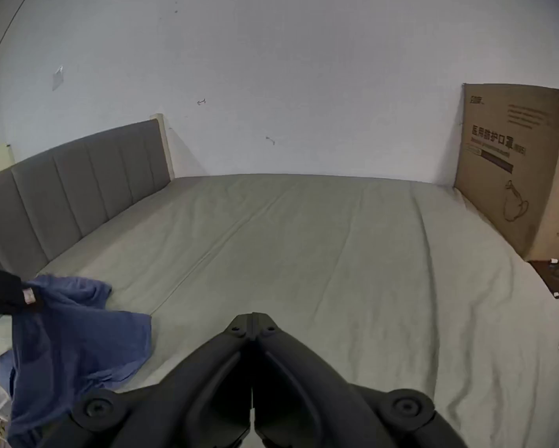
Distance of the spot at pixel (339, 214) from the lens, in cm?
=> It's 66.3 cm away.
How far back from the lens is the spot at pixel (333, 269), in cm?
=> Approximately 45.2 cm.
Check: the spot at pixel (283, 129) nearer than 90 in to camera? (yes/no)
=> Yes.
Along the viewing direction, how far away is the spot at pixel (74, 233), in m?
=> Its depth is about 0.571 m.
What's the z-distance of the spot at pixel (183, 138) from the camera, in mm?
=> Close to 1070 mm.
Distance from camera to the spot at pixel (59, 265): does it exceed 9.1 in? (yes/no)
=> Yes.
